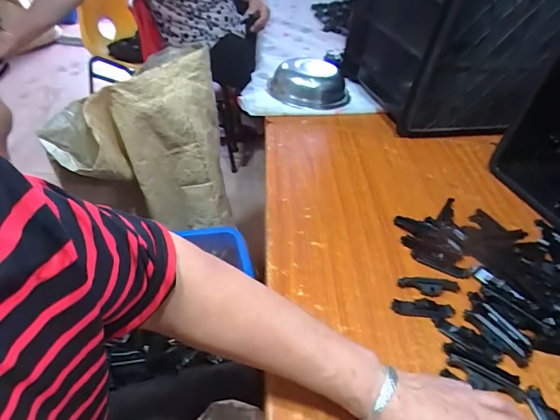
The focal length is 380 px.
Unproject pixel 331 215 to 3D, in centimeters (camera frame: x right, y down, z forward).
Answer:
(8.0, 0.9, 58.9)

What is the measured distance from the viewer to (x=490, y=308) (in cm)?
48.1

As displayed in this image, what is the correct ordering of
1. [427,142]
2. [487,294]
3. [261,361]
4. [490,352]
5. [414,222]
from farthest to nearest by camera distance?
[427,142] → [414,222] → [487,294] → [490,352] → [261,361]

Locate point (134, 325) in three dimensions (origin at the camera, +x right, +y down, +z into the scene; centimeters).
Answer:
(-11.4, 9.1, 30.0)

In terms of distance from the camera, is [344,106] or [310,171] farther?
[344,106]

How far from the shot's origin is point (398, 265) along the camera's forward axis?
1.758 feet

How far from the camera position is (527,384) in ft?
1.393

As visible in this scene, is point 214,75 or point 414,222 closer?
point 414,222

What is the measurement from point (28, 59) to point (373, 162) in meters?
2.271

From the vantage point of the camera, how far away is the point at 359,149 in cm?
73.1

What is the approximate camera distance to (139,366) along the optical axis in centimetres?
66.5

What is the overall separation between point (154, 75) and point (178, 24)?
0.532 m

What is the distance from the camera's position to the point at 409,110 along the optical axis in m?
0.734

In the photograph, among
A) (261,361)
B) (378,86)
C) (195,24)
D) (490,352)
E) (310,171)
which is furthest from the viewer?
(195,24)

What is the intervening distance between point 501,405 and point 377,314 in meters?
0.158

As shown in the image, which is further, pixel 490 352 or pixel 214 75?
pixel 214 75

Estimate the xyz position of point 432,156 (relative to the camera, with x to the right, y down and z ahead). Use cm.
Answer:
(29.8, -10.6, 74.9)

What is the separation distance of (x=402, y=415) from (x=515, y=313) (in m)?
0.249

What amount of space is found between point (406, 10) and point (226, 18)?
0.596 m

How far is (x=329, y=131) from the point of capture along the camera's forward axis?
2.538 feet

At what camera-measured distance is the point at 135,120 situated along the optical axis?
0.727 m

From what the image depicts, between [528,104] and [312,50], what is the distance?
592 mm

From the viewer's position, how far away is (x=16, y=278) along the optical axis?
18.8 cm
